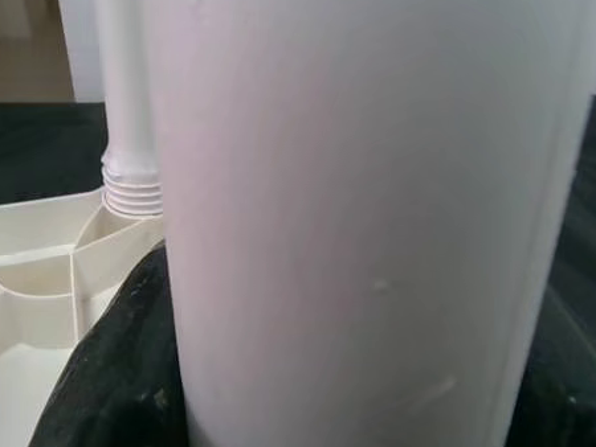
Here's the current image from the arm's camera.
Which is the far one, point 105,221 or point 58,413?
Point 105,221 is further.
